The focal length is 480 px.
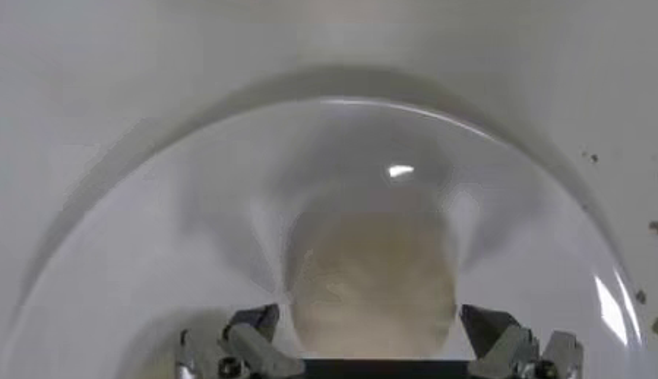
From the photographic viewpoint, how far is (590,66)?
260 millimetres

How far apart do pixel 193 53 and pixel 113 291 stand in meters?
0.120

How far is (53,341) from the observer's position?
214 mm

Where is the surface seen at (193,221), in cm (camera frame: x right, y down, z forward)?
(-6.2, 1.5, 22.3)

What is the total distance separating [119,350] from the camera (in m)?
0.223

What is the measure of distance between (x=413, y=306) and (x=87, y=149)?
0.597ft

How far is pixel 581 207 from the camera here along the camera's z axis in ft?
0.848

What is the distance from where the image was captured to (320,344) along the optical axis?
25.4 centimetres

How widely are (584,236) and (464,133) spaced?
0.268ft

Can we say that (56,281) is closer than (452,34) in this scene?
Yes

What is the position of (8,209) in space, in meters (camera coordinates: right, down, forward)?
(-0.153, 0.010, 0.233)

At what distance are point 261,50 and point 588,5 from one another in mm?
182

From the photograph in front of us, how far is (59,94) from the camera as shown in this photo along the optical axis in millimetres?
237

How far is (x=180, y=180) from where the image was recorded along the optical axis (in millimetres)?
216

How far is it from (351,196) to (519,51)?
12.3cm

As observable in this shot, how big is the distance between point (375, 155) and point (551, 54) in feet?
0.389

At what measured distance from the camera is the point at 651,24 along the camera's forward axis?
0.264 metres

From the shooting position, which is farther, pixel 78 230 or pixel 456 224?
pixel 456 224

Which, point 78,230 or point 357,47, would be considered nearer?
point 78,230

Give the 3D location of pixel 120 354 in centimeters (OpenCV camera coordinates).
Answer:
(-9.7, 7.7, 22.4)

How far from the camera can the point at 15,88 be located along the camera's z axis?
235 millimetres
